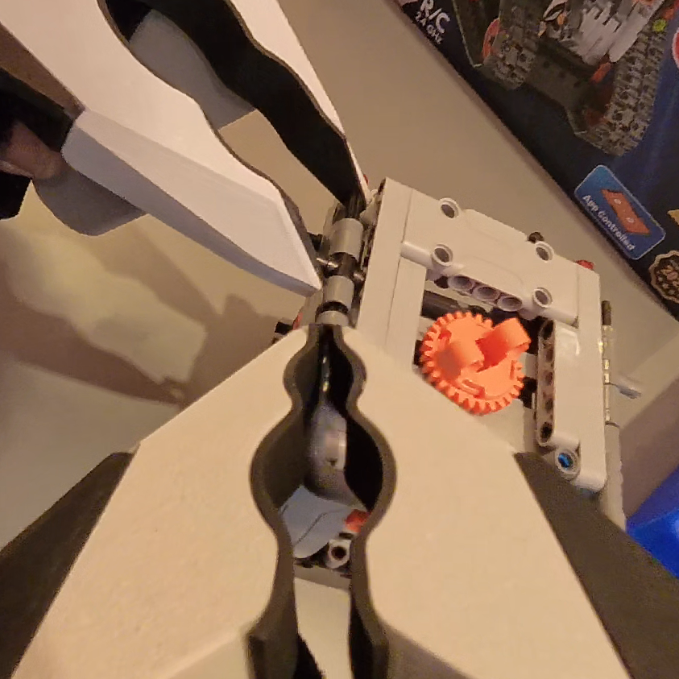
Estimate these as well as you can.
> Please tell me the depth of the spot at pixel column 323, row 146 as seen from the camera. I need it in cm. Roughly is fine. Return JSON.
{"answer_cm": 17}
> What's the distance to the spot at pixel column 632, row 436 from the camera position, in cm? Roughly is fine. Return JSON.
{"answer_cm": 32}
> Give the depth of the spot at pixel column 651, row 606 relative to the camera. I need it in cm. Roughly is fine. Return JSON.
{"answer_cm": 7}
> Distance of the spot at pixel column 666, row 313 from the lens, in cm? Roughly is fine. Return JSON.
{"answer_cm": 37}
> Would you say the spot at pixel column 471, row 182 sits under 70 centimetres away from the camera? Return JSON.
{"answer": true}
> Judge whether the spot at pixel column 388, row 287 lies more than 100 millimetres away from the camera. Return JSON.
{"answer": true}
